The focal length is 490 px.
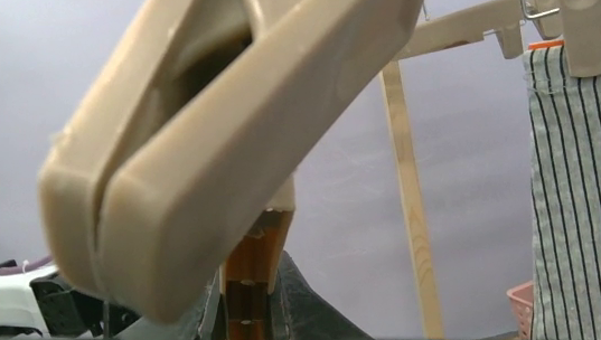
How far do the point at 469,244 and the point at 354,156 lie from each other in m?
0.251

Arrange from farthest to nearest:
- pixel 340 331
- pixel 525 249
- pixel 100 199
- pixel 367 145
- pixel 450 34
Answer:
pixel 525 249 > pixel 367 145 > pixel 450 34 > pixel 340 331 > pixel 100 199

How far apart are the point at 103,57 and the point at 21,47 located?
4.75 inches

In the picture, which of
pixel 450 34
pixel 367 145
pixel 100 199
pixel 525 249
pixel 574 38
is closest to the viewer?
pixel 100 199

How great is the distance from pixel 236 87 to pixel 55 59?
2.459 feet

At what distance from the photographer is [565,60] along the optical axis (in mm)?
280

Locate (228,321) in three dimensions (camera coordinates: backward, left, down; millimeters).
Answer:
(-109, 17, 35)

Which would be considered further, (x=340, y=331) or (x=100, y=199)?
(x=340, y=331)

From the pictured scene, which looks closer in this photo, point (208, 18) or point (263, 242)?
point (208, 18)

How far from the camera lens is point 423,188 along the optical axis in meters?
0.809

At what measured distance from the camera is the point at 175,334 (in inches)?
3.03

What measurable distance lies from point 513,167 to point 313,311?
0.812m

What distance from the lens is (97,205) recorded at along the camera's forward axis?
0.171ft

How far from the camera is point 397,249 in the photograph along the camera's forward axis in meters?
0.815

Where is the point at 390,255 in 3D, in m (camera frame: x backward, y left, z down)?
(-0.814, -0.147, 0.143)

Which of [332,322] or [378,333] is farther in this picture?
[378,333]

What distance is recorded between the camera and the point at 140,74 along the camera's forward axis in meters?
0.061

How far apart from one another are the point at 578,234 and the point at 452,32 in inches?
11.04

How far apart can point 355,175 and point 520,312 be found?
0.319m

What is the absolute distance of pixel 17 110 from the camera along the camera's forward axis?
0.699 meters

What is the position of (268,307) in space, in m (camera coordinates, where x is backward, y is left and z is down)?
(-0.106, 0.007, 0.031)

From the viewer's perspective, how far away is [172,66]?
0.208 ft

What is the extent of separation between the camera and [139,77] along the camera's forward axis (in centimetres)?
6.0
